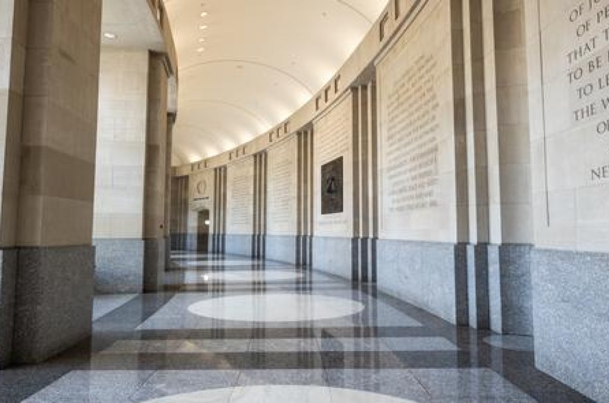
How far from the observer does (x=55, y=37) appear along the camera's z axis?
4.28m

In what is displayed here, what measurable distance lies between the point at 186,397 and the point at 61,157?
2.70 m

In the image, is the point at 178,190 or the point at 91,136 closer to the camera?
the point at 91,136

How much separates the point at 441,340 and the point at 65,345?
147 inches

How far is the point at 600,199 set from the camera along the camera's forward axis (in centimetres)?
314

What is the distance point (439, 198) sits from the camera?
654cm

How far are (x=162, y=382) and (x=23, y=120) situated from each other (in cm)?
263

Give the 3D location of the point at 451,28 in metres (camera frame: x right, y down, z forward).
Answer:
(1.96, -2.31, 6.16)

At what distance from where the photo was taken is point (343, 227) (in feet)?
38.3

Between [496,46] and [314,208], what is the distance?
929cm

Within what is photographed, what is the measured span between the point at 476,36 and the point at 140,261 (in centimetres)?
670

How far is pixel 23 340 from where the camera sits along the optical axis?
3.95 meters

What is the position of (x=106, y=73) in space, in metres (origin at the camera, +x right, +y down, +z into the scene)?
(-3.80, -2.47, 8.88)

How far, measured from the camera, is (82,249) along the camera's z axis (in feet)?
15.9

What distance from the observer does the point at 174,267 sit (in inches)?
569

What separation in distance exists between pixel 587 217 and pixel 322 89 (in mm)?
10607

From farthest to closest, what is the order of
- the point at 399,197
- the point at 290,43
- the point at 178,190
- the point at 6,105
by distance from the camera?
1. the point at 178,190
2. the point at 290,43
3. the point at 399,197
4. the point at 6,105

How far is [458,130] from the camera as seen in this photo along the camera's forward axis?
6066mm

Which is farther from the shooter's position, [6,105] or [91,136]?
[91,136]

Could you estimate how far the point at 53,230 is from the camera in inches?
169

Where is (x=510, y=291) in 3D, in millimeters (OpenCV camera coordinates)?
(2328, 1020, 5230)

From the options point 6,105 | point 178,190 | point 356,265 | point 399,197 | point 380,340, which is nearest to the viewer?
point 6,105

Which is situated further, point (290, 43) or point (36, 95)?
point (290, 43)
